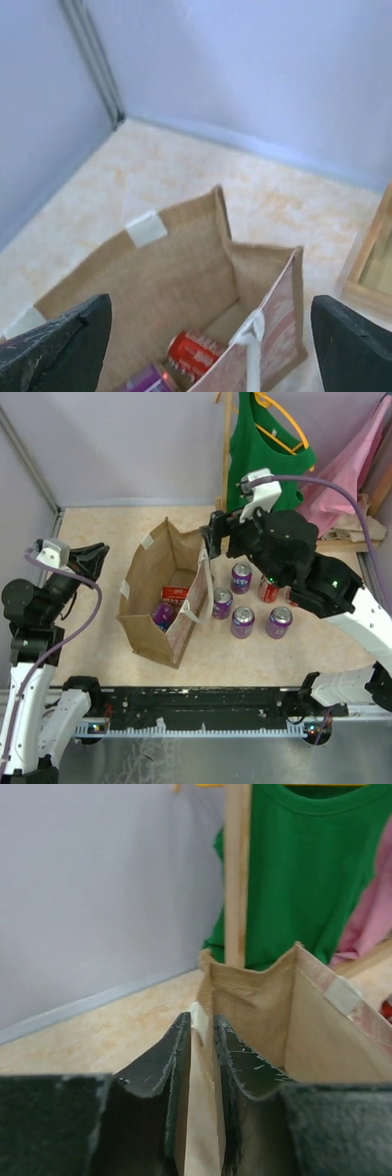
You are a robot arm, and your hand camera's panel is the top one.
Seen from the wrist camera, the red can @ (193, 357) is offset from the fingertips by 3.3 cm left.
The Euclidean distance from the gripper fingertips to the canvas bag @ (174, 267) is 35.1 cm.
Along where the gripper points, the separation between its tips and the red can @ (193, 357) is 15.2 cm.
